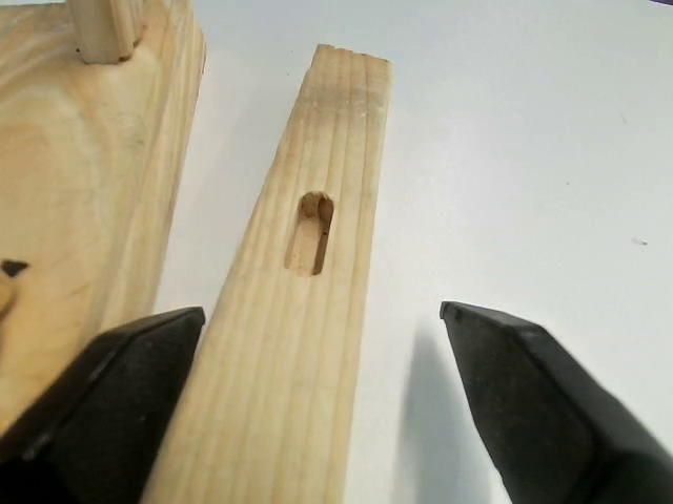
Estimate the distance between the camera and the spot at pixel (441, 455).
Roughly 94 millimetres from the viewpoint.
Give the depth of the loose leg at (304, 167) relative to the camera.
Depth: 104 millimetres.
Does the spot at pixel (349, 161) lie farther from the camera than the spot at pixel (93, 286)? Write 1 for yes and 0 for no.
1
The spot at pixel (335, 300): less than 170 millimetres from camera? Write 1 for yes and 0 for no.
1
distance camera the spot at pixel (195, 459)
It's about 62 millimetres away.
How far from the camera would you say the spot at pixel (343, 247) is?
The depth is 90 millimetres.
Let me know the depth of the spot at pixel (232, 312).
The camera is 78 millimetres from the spot at pixel (232, 312).
